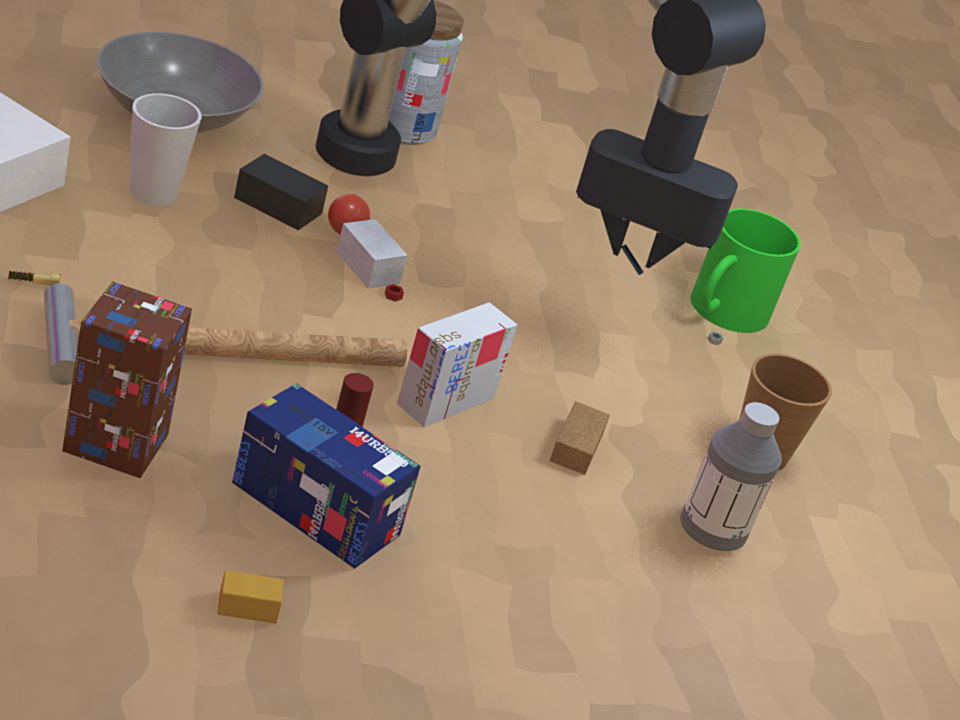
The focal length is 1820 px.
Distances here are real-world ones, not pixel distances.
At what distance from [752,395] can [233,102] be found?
0.673 meters

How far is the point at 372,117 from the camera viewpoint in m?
1.910

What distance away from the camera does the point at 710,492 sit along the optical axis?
155.2cm

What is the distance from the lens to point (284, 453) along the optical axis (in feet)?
4.728

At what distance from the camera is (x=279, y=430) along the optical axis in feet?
4.717

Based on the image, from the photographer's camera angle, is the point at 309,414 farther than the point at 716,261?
No

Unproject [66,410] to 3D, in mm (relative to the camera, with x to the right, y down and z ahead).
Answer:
(-344, 42, 1514)

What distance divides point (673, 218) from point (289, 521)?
0.455 m

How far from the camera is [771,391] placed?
1.634m

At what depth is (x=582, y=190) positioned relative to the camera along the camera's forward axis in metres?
1.668

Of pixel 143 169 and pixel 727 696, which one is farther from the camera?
pixel 143 169

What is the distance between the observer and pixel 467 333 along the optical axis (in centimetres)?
159.2

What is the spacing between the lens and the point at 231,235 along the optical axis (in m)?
1.783

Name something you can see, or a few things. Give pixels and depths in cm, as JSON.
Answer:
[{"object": "block", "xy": [371, 253], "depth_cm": 175.5}, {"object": "box", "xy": [456, 364], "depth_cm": 158.9}]

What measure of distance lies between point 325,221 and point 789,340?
1.616ft

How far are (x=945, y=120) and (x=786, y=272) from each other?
0.694m

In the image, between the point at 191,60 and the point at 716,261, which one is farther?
the point at 191,60

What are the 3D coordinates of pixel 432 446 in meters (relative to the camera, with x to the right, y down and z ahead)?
(-0.042, 0.076, 1.595)
